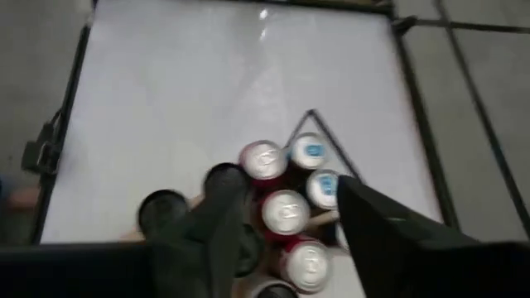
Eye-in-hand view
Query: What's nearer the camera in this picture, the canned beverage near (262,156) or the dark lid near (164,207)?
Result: the dark lid
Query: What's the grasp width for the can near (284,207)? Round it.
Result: 6 cm
